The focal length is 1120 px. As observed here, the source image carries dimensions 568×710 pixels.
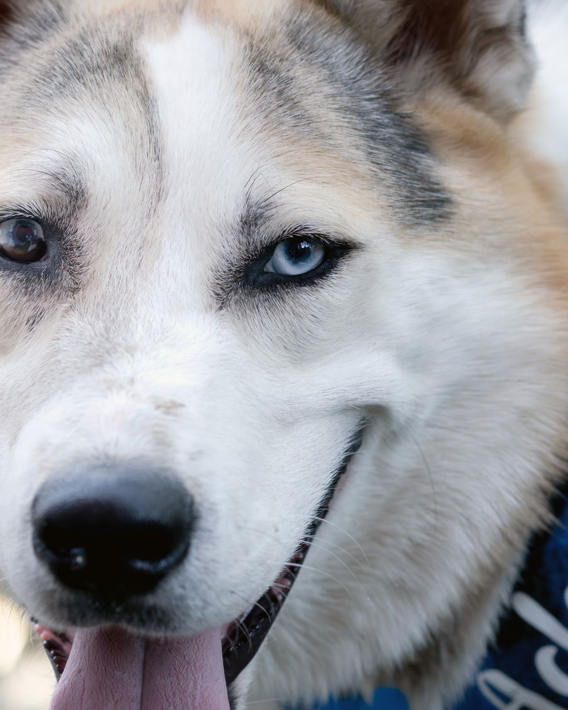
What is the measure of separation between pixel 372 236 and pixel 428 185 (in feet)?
0.45

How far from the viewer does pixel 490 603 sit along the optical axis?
154 centimetres

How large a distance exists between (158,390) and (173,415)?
4 centimetres

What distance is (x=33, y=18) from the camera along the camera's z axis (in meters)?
1.69

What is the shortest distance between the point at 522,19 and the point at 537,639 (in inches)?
33.4

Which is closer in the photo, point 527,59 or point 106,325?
point 106,325

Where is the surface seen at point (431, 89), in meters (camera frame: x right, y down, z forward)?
(0.21, -0.38, 1.60)

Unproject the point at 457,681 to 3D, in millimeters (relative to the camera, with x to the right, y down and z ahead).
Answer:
(239, 450, 1548)

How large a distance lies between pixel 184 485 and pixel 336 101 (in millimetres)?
604

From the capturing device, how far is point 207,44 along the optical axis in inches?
58.3

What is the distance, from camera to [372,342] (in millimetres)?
1416

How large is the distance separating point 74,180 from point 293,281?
299 millimetres

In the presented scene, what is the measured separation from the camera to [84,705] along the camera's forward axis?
53.4 inches

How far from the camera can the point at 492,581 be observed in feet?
5.05

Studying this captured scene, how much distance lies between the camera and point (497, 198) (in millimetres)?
1536

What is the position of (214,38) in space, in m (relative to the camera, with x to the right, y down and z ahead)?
(-0.09, -0.42, 1.49)

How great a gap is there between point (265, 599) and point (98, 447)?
35cm

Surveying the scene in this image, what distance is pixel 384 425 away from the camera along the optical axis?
4.77 feet

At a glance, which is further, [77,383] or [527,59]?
[527,59]

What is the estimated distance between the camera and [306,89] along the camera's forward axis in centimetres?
149

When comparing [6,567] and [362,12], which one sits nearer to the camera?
[6,567]
